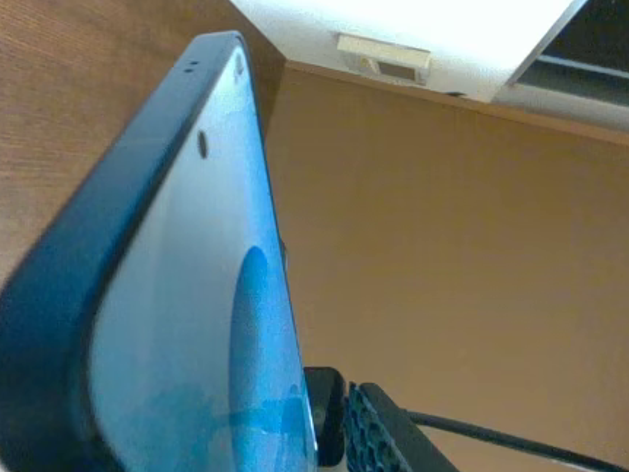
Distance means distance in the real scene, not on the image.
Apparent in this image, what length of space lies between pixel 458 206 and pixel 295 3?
434 mm

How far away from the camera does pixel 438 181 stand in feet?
2.70

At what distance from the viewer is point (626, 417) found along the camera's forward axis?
774 mm

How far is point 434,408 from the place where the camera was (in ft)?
2.75

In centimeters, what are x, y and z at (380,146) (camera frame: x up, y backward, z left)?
(15.7, -84.6, -11.5)

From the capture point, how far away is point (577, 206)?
78.0cm

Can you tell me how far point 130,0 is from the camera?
1.407 feet

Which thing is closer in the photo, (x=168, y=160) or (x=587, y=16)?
(x=168, y=160)

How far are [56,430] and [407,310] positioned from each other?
0.83m

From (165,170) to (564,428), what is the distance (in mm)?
904

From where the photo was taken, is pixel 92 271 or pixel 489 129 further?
pixel 489 129

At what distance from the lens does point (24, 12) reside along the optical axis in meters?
0.33

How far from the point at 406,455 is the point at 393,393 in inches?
32.84

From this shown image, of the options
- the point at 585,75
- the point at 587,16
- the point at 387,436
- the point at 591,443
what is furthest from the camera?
the point at 591,443

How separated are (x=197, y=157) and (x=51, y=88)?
363mm

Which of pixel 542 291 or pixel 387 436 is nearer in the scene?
pixel 387 436

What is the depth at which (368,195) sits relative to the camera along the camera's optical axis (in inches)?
33.60

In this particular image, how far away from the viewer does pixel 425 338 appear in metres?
0.84

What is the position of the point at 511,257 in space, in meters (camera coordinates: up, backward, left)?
(-0.036, -0.801, -0.326)

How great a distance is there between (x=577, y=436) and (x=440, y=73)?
24.47 inches

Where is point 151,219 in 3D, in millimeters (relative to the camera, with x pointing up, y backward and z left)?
(2, -63, 22)

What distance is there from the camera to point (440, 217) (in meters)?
0.82

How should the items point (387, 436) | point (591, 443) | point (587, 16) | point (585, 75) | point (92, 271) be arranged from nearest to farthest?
point (92, 271) < point (387, 436) < point (587, 16) < point (585, 75) < point (591, 443)
